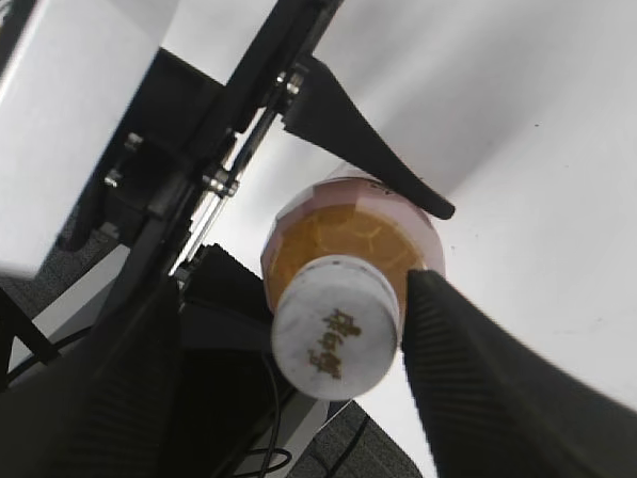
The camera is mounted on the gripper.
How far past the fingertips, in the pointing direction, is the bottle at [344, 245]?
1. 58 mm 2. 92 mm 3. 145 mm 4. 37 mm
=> 4
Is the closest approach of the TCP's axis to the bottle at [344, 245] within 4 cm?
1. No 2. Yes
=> 2
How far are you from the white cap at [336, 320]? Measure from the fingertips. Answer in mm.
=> 10 mm
